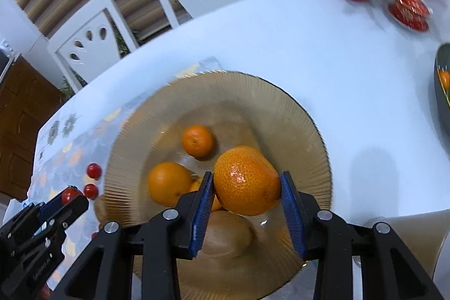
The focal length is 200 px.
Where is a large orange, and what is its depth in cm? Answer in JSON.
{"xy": [247, 184], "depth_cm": 10.6}
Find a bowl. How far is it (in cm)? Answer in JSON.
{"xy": [247, 258], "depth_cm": 19.8}
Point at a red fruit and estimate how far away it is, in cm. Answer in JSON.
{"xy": [93, 169], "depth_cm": 28.7}
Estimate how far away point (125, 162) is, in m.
0.243
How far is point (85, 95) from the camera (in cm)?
44.5
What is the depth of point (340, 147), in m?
0.252
